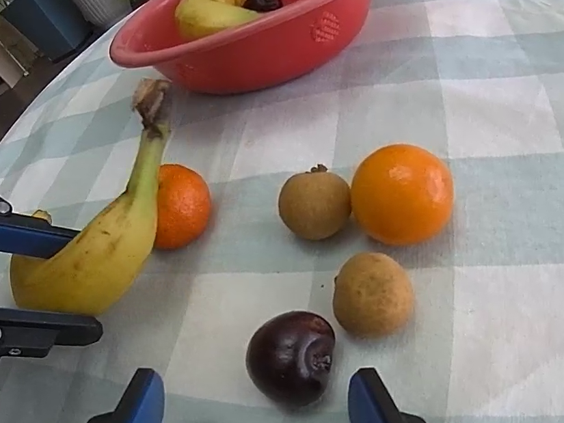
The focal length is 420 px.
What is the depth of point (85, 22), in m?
2.14
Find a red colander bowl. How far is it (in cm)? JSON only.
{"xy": [320, 36], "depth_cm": 19.5}
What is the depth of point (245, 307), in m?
0.16
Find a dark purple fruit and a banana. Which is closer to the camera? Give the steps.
Dark purple fruit: pixel (291, 359), depth: about 12.2 cm
Banana: pixel (206, 18), depth: about 18.7 cm
Depths: 12.2 < 18.7
Answer: dark purple fruit
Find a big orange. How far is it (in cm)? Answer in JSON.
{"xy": [403, 193], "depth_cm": 12.9}
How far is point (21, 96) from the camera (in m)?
2.27
